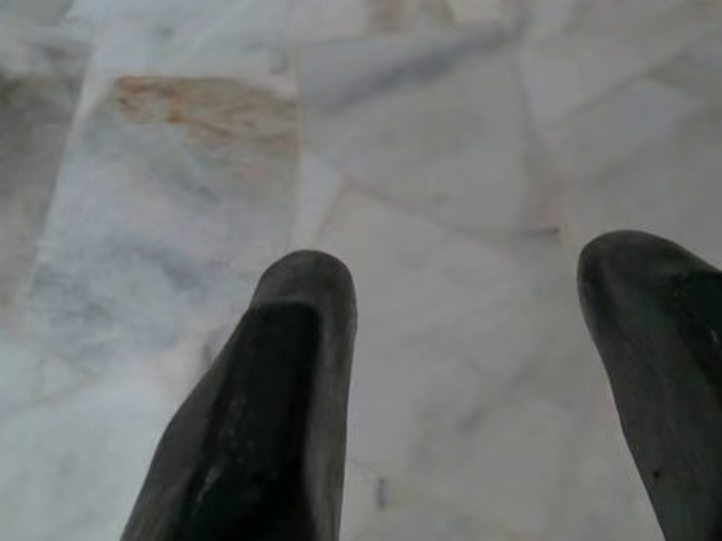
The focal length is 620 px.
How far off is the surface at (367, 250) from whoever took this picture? roughly 79.9 cm
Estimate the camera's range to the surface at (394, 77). roughly 89.4 cm
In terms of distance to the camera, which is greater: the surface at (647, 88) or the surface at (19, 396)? the surface at (647, 88)
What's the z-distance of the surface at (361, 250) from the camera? roughly 79.9 cm
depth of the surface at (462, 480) roughly 67.6 cm
